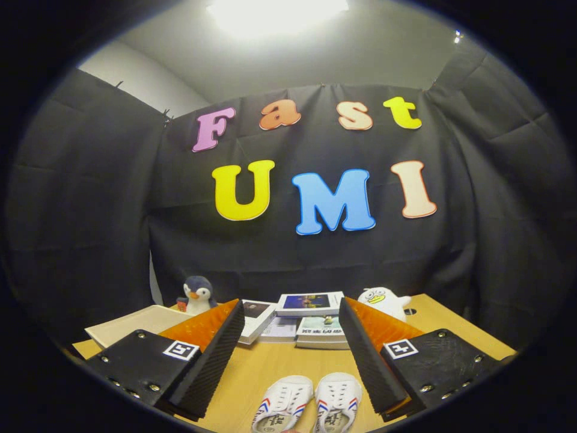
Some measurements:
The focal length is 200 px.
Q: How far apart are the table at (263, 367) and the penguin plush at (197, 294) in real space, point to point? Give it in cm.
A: 34.8
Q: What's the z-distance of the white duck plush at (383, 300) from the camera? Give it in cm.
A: 44.1
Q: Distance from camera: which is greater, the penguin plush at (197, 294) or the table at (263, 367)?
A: penguin plush
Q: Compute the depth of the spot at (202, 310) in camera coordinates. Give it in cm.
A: 56.8
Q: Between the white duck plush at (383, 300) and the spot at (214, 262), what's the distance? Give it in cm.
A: 81.2
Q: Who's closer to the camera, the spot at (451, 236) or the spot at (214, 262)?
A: spot at (451, 236)
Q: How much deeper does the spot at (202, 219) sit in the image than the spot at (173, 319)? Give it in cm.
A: 60.3
